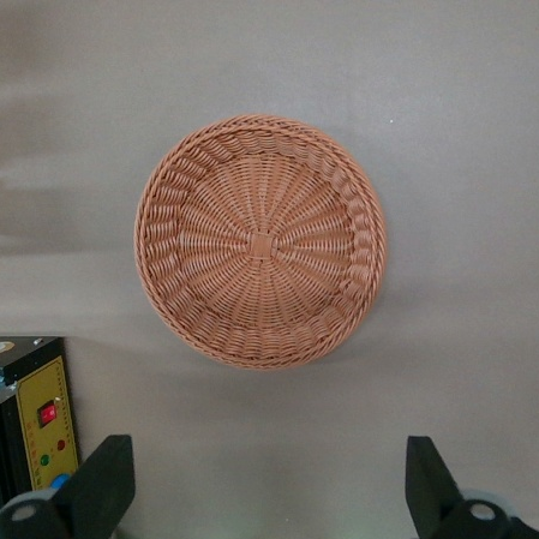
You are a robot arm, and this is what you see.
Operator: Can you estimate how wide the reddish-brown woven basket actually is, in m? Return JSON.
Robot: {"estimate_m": 0.289}
